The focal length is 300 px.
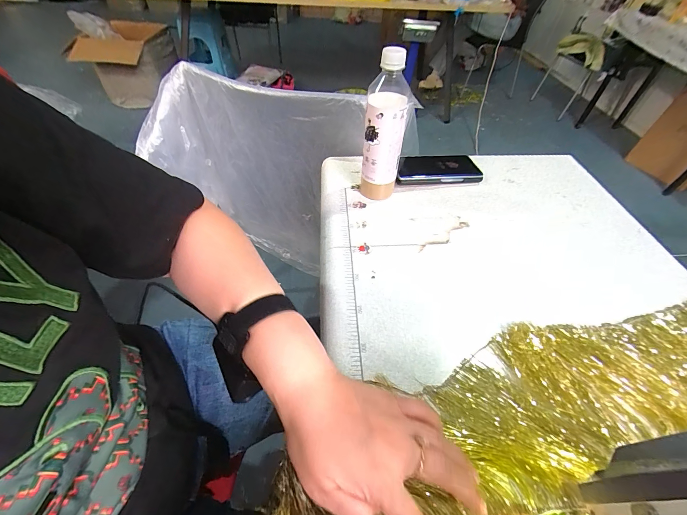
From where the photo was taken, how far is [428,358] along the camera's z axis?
34.1 centimetres

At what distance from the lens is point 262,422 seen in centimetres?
44.5

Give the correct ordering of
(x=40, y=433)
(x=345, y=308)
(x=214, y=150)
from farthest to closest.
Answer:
(x=214, y=150), (x=345, y=308), (x=40, y=433)

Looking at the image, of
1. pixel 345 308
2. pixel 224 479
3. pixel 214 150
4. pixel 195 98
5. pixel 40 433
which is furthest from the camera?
pixel 214 150

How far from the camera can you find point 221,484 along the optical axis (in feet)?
1.576

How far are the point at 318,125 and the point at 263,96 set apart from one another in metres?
0.113

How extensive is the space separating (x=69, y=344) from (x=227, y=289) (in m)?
0.112

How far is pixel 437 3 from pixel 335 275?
6.973 ft

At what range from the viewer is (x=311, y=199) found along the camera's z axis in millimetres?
775

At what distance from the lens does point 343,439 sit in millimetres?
211

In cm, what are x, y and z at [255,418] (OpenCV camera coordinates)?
(-12.9, 23.5, 44.0)

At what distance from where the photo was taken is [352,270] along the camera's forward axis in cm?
42.0

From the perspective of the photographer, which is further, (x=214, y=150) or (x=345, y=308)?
(x=214, y=150)

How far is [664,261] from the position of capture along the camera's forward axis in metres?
0.436

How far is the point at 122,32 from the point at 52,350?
2799 mm

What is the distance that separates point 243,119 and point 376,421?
62.1cm

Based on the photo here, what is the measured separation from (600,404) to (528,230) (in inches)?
10.29

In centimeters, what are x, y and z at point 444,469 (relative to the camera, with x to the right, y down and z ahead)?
(7.4, 15.4, 22.0)

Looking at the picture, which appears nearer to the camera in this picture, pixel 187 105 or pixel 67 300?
pixel 67 300

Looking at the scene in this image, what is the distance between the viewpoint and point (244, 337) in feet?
0.860

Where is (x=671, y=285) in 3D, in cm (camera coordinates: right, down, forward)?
(44.5, 3.8, 40.8)

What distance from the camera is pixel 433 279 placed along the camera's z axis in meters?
0.414

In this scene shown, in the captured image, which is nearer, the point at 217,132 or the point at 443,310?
the point at 443,310
